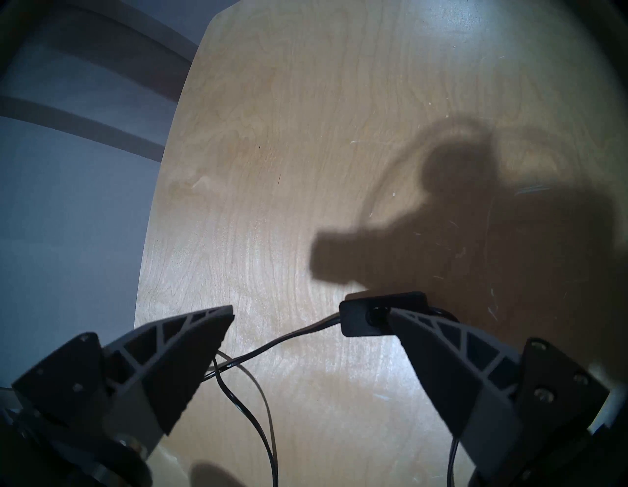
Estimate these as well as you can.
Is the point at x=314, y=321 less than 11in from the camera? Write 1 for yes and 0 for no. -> 1
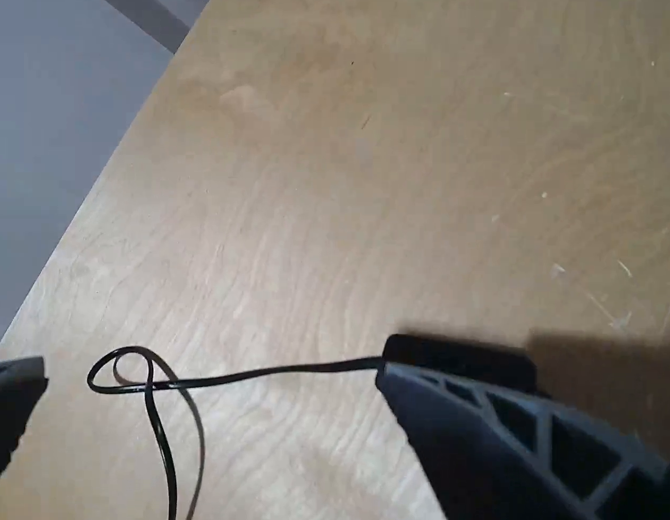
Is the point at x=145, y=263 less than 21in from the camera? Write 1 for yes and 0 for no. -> 1
